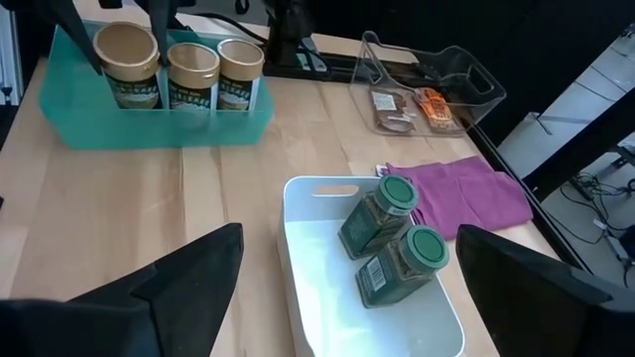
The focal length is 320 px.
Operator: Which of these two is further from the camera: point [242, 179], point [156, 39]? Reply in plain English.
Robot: Point [242, 179] is the farther one.
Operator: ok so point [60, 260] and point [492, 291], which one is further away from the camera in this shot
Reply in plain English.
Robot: Point [60, 260] is the more distant one.
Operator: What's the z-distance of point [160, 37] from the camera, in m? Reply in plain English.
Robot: That's 0.340 m.
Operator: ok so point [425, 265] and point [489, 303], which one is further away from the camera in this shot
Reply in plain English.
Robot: I'd go with point [425, 265].
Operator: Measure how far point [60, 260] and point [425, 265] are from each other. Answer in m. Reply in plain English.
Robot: Straight line: 0.335 m.
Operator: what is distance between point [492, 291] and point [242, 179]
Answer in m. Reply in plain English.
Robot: It's about 0.365 m.
